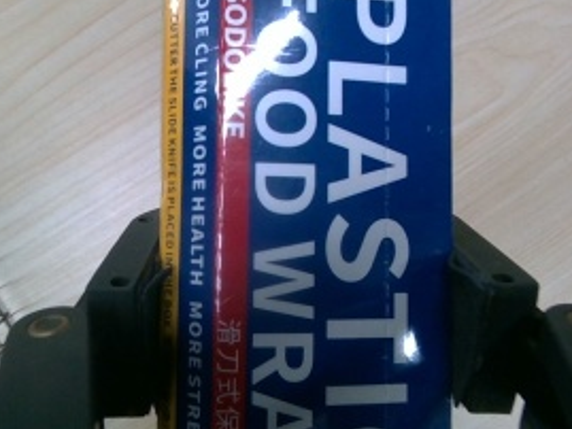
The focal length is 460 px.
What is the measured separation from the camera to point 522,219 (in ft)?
0.75

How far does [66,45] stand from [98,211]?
0.08m

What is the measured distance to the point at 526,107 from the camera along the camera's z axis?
0.23 meters

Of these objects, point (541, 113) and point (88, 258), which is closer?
point (88, 258)

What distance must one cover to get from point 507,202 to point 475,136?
0.115 feet

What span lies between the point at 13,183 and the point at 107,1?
9.9cm

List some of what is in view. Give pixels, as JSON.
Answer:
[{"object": "long blue plastic wrap box", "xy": [328, 168]}]

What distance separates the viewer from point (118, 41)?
215 millimetres

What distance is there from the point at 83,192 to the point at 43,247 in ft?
0.10

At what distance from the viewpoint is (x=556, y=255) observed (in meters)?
0.23

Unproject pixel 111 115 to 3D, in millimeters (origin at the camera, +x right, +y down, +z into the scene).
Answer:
(-83, -47, 214)

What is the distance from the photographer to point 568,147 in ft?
0.77

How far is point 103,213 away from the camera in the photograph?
212 mm

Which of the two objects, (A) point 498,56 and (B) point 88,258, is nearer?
(B) point 88,258

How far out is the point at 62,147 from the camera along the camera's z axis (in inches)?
8.29

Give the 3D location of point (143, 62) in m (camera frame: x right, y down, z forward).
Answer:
(-0.069, -0.073, 0.216)

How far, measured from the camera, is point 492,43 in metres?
0.23
